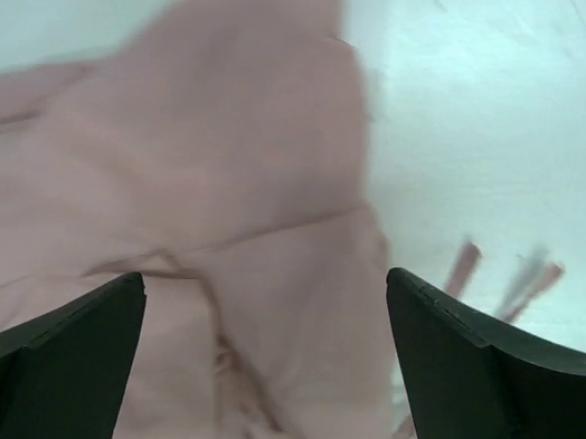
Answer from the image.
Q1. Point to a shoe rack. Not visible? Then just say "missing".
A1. missing

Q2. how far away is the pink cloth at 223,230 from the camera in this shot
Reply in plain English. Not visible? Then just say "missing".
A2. Roughly 26.2 cm from the viewpoint.

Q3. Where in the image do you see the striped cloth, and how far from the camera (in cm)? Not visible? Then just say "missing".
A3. missing

